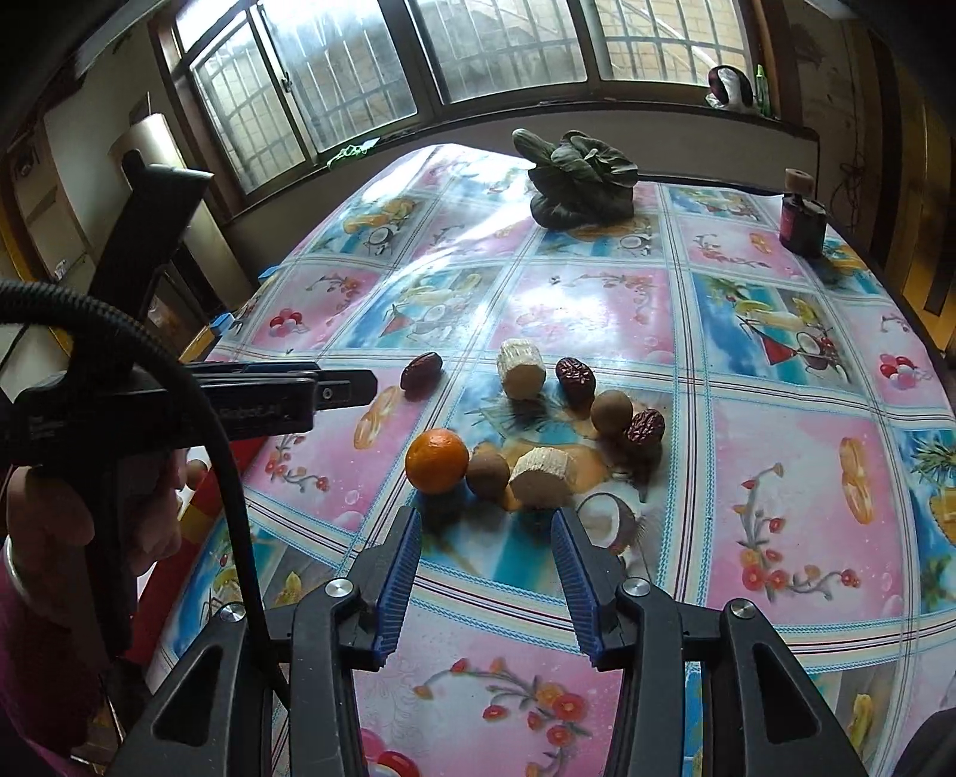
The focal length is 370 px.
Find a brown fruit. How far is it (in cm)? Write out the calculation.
Pixel: (612, 411)
Edge pixels: (611, 389), (611, 436)
Span in pixels = 436 - 389 = 47 px
Real span ≈ 2.3 cm
Distance = focal length * real span / span in pixels = 370 * 2.3 / 47 = 18.1 cm
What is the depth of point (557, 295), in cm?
27.6
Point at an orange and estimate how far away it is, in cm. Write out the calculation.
Pixel: (436, 459)
Edge pixels: (413, 485), (458, 437)
Span in pixels = sqrt((458 - 413)^2 + (485 - 437)^2) = 66 px
Real span ≈ 3.3 cm
Distance = focal length * real span / span in pixels = 370 * 3.3 / 66 = 18.5 cm
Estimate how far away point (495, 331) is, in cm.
26.4
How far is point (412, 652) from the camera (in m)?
0.140
